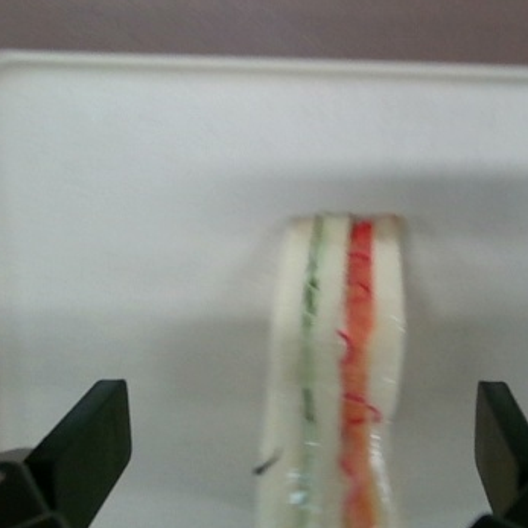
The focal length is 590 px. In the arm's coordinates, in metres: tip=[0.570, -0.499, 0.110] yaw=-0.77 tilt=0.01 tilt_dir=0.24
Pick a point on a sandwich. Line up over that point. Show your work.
Sandwich: at (340, 391)
Where the gripper would land: (317, 313)
Error right in the image: about 0.009 m
Error up in the image: about -0.028 m
Image right, in the arm's axes = (cos(yaw), sin(yaw)) = (cos(-0.77), sin(-0.77)) = (0.718, -0.696)
Image up, in the arm's axes = (-sin(yaw), cos(yaw)) = (0.696, 0.718)
Move = error right * image right + error up * image up = 0.009 * (0.718, -0.696) + (-0.028) * (0.696, 0.718) = (-0.013, -0.026) m
Target = tip + move = (0.570, -0.499) + (-0.013, -0.026) = (0.557, -0.525) m
Length of the move = sqrt((-0.013)^2 + (-0.026)^2) = 0.029 m
Lined up before the move (within 0.02 m)? 0.029 >= 0.02, so no
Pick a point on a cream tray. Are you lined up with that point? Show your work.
Cream tray: at (119, 225)
Where the gripper would land: (317, 313)
Error right in the image: about -0.090 m
Error up in the image: about 0.025 m
Image right, in the arm's axes = (cos(yaw), sin(yaw)) = (cos(-0.77), sin(-0.77)) = (0.718, -0.696)
Image up, in the arm's axes = (-sin(yaw), cos(yaw)) = (0.696, 0.718)
Move = error right * image right + error up * image up = -0.090 * (0.718, -0.696) + 0.025 * (0.696, 0.718) = (-0.047, 0.081) m
Target = tip + move = (0.570, -0.499) + (-0.047, 0.081) = (0.523, -0.418) m
Length of the move = sqrt((-0.047)^2 + 0.081^2) = 0.094 m
Lined up (within 0.02 m)? 0.094 >= 0.02, so no
